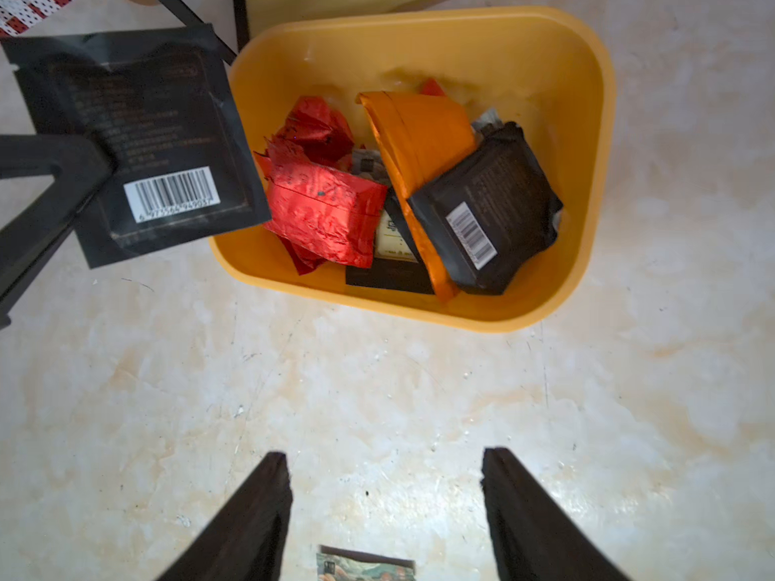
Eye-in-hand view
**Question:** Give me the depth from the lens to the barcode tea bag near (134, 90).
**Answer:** Somewhere near 14.7 cm.

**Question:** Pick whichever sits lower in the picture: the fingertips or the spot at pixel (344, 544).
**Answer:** In the picture, the spot at pixel (344, 544) appears lower than the fingertips.

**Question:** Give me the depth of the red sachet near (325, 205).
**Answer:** Somewhere near 21.8 cm.

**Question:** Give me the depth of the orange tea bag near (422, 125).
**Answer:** Somewhere near 20.7 cm.

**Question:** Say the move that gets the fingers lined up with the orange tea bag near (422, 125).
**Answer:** 2.3 cm right and 7.8 cm up, then it's aligned.

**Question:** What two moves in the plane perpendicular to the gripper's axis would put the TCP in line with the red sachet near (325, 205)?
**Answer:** In the gripper frame, pointing the fingers straight at the red sachet near (325, 205) calls for a shift of 3.8 cm left and 3.4 cm up.

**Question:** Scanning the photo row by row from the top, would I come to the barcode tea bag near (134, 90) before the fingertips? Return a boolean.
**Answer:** True.

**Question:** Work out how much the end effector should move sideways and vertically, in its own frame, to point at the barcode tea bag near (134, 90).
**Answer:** In the tool frame, pointing the fingers straight at the barcode tea bag near (134, 90) calls for a shift of 11.0 cm left and 9.4 cm up.

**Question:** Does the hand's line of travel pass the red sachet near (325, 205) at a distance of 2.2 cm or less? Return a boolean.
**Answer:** False

